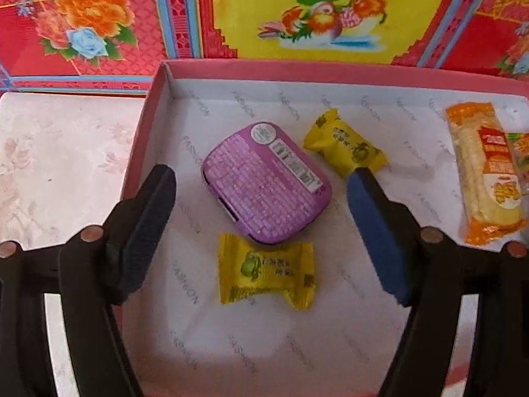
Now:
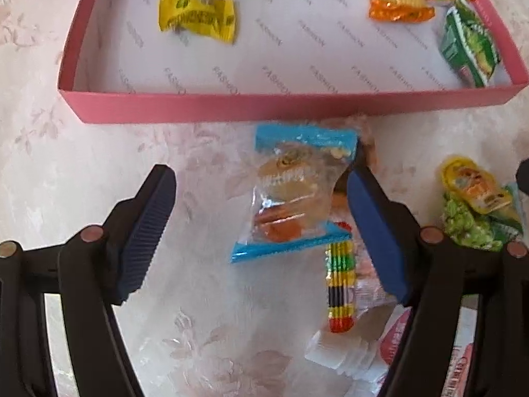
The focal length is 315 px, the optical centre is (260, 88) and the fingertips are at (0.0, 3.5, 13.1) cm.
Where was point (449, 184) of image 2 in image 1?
out of view
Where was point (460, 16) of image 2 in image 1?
out of view
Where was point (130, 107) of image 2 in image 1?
out of view
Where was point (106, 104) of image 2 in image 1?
out of view
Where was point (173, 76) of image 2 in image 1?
[238, 346]
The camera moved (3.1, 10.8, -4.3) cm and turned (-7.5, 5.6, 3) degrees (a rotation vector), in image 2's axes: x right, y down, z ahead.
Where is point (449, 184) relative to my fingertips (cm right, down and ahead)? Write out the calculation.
Match in image 1: out of view, so can't triangulate
Depth ≈ 13.8 cm
Right of the camera ≈ 9.9 cm
Down from the camera ≈ 5.0 cm
Offset = (right, down, depth) − fingertips = (9.9, 5.0, 13.8) − (0.0, 3.5, 13.1) = (9.9, 1.5, 0.7) cm
Is that point where the fingertips would close? no
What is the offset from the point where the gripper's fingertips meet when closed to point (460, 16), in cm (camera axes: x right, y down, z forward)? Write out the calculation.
Match in image 1: out of view, so can't triangulate
Depth ≈ 17.9 cm
Right of the camera ≈ 13.6 cm
Down from the camera ≈ -4.9 cm
Offset = (right, down, depth) − fingertips = (13.6, -4.9, 17.9) − (0.0, 3.5, 13.1) = (13.6, -8.4, 4.8) cm
Is that point where the fingertips would close? no
